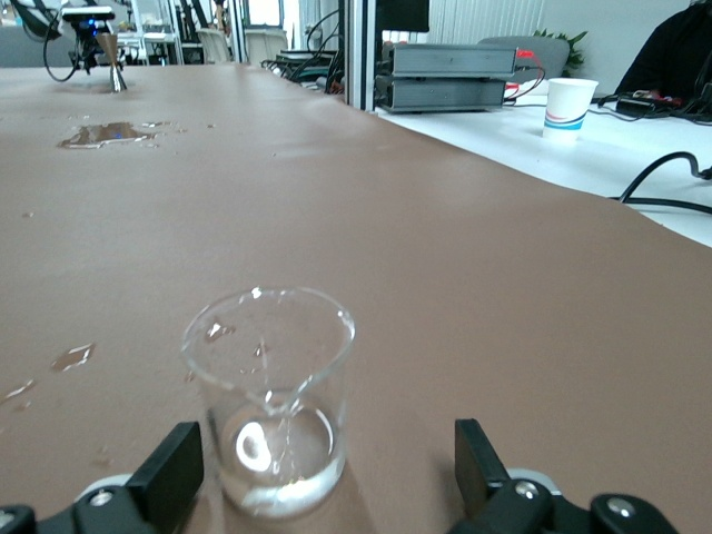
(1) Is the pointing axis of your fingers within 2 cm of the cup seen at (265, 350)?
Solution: no
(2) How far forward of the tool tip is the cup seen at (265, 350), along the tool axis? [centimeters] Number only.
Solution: 5.1
